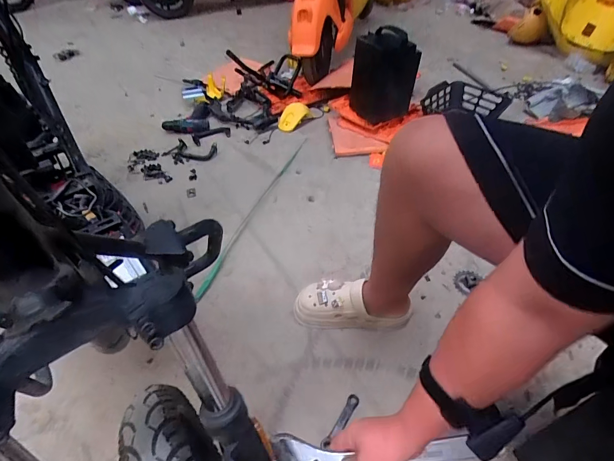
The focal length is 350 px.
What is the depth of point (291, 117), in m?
1.43
